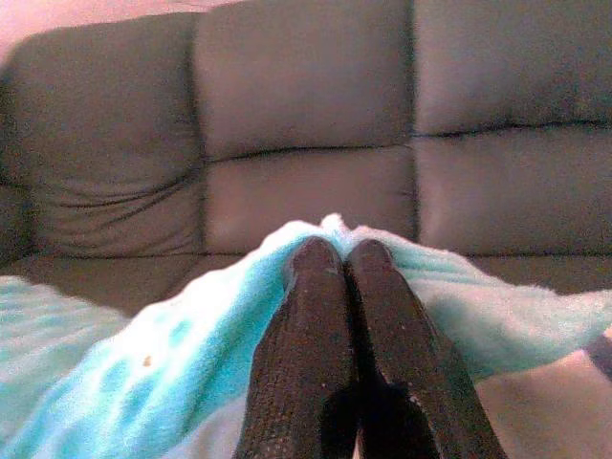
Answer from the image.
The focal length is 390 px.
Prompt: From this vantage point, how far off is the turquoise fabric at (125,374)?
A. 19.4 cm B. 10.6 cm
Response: B. 10.6 cm

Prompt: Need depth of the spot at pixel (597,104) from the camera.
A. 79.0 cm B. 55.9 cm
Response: A. 79.0 cm

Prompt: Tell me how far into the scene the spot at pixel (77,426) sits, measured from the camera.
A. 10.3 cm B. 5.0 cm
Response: A. 10.3 cm

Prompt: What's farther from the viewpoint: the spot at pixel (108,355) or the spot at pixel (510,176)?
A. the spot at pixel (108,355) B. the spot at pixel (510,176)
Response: B. the spot at pixel (510,176)

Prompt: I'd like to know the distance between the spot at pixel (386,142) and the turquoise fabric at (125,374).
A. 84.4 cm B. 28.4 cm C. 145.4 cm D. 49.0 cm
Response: A. 84.4 cm

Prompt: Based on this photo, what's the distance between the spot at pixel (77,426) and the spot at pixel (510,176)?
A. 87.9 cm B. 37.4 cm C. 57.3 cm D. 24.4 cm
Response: A. 87.9 cm

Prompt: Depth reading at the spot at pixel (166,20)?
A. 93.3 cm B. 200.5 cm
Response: A. 93.3 cm

